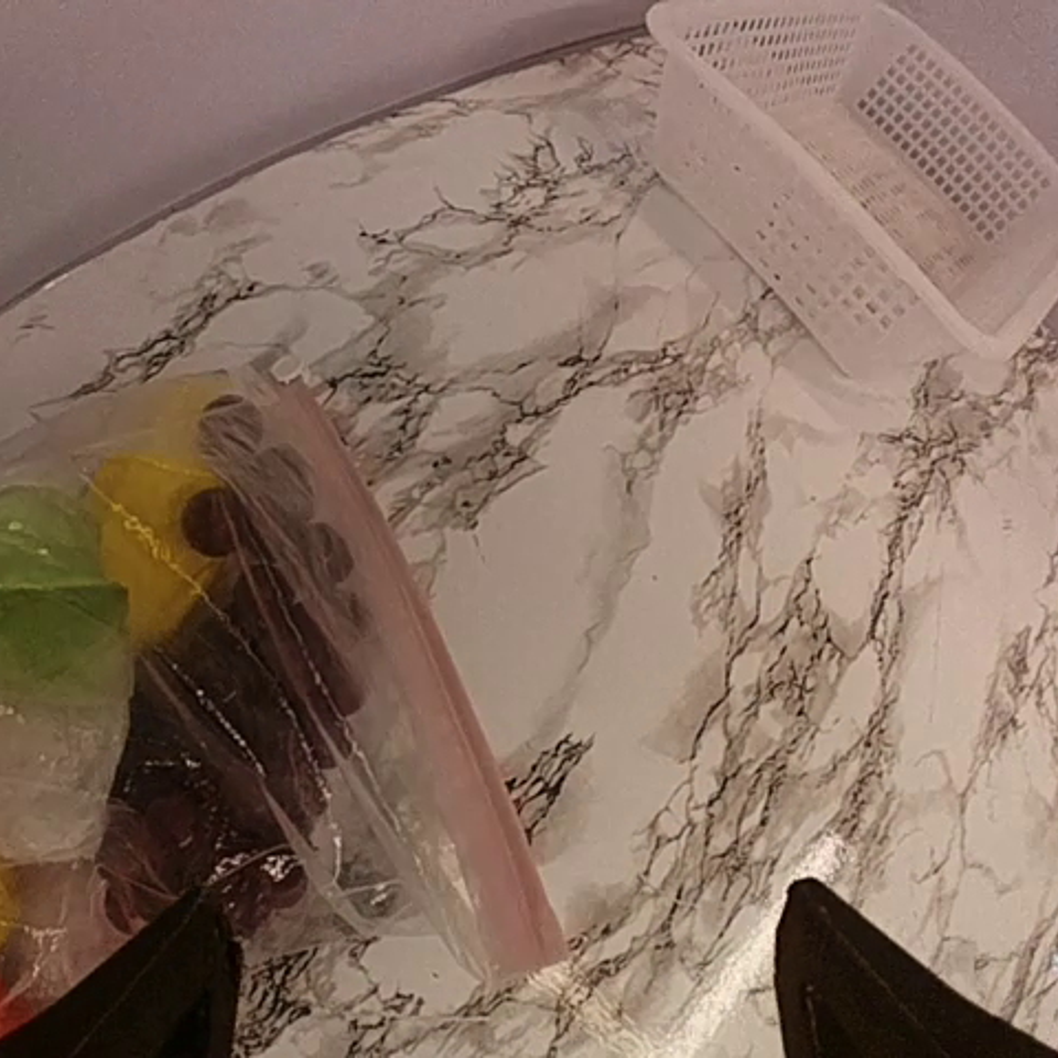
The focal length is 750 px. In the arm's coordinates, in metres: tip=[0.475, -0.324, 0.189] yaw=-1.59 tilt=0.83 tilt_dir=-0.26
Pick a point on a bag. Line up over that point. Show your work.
Bag: pixel (14, 783)
Spot straight below the gripper: (386, 863)
Offset right in the image ~ -0.115 m
Offset up in the image ~ 0.018 m
Image right, in the arm's axes = (cos(yaw), sin(yaw)) = (cos(-1.59), sin(-1.59)) = (-0.019, -1.000)
Image up, in the arm's axes = (-sin(yaw), cos(yaw)) = (1.000, -0.019)
Move = offset right * image right + offset up * image up = -0.115 * (-0.019, -1.000) + 0.018 * (1.000, -0.019) = (0.020, 0.115) m
Target = tip + move = (0.475, -0.324) + (0.020, 0.115) = (0.495, -0.209) m
Distance to move = sqrt(0.020**2 + 0.115**2) = 0.117 m
Already lined up (within 0.02 m)? 0.117 >= 0.02, so no
